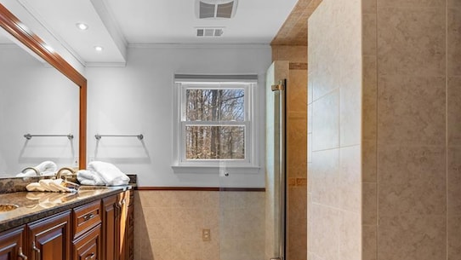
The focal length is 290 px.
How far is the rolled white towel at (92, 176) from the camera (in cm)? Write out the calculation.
Edges: (76, 178), (101, 178)
True size ≈ 22.4 cm
Size in pixels = 101 - 76 = 25 px
Depth = focal length * true size / size in pixels = 290 * 22.4 / 25 = 259.8 cm
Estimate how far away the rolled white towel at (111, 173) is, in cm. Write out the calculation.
Edges: (93, 161), (122, 185)
True size ≈ 34.7 cm
Size in pixels = sqrt((122 - 93)^2 + (185 - 161)^2) = 38 px
Depth = focal length * true size / size in pixels = 290 * 34.7 / 38 = 264.8 cm
